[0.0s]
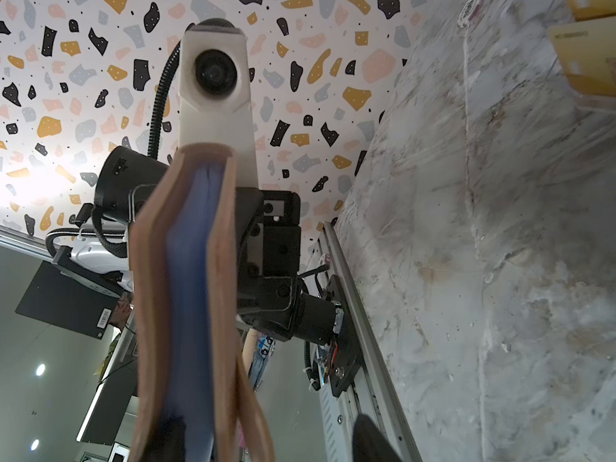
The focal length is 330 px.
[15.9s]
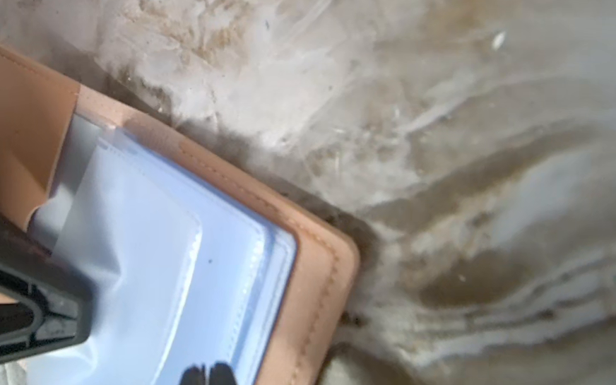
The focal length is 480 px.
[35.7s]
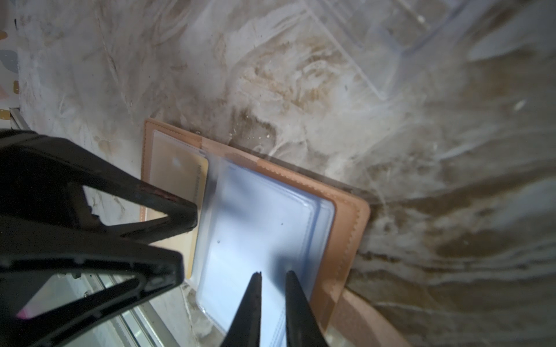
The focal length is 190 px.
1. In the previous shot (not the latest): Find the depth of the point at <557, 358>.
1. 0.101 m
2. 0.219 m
1. 0.101 m
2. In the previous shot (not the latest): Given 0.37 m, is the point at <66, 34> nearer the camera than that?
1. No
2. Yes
2. Yes
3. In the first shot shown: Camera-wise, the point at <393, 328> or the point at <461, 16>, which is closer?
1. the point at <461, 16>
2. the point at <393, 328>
2. the point at <393, 328>
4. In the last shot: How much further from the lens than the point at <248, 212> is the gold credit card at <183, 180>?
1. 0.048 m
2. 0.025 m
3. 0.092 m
2. 0.025 m
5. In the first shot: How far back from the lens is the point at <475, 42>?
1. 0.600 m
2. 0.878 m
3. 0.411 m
3. 0.411 m
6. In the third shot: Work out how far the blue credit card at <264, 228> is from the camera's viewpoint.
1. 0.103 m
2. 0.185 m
1. 0.103 m
